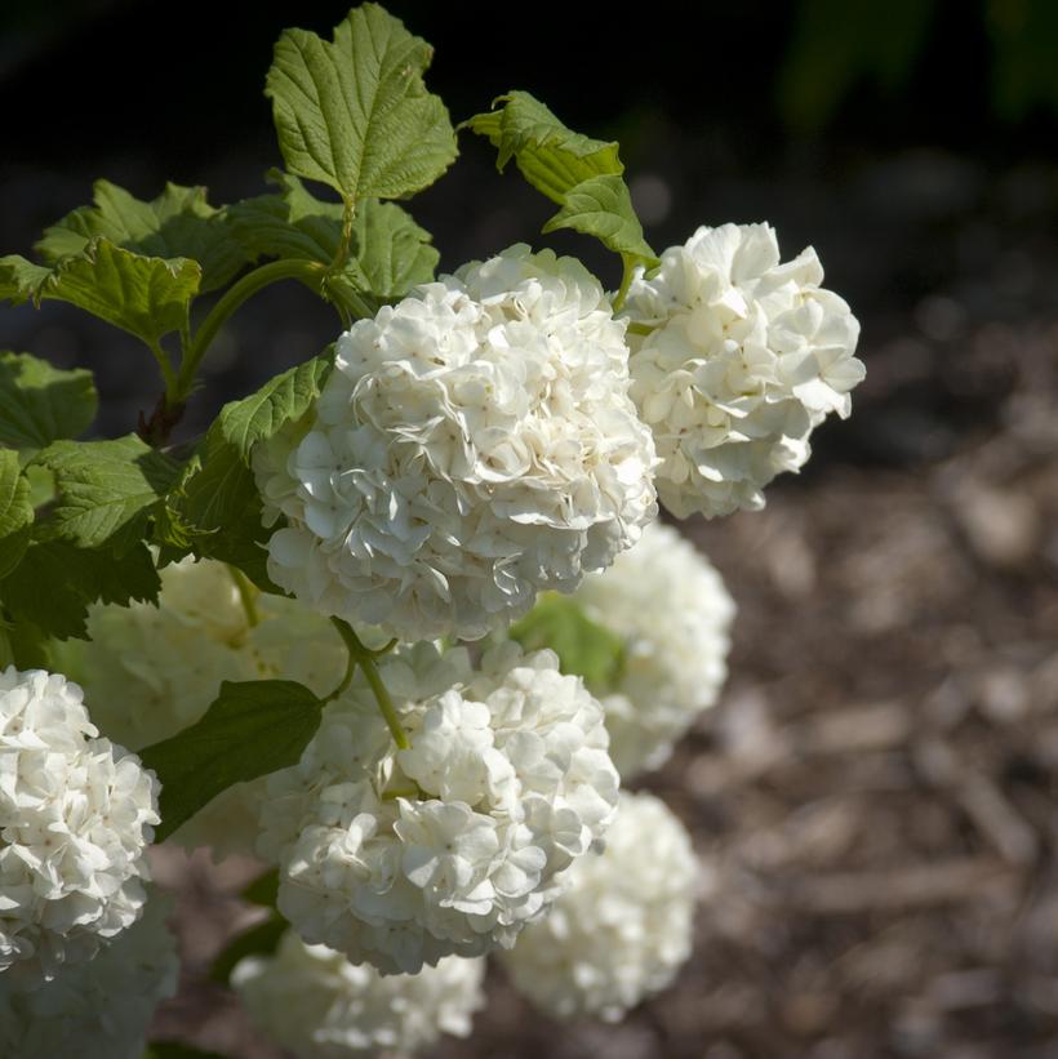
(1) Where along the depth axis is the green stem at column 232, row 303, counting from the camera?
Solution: ~40.3cm.
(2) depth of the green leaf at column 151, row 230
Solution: ~43.7cm.
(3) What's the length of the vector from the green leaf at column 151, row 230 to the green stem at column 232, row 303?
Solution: ~4.2cm.
